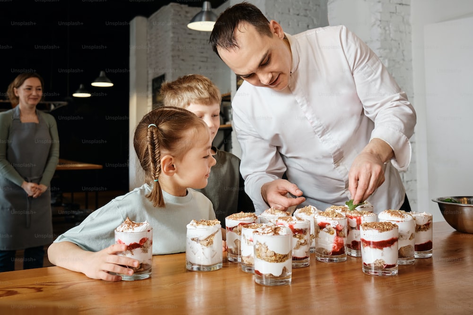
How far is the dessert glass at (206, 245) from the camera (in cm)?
112.0
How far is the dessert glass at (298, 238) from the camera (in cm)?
114.7
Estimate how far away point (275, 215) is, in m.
1.292
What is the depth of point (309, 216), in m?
1.313
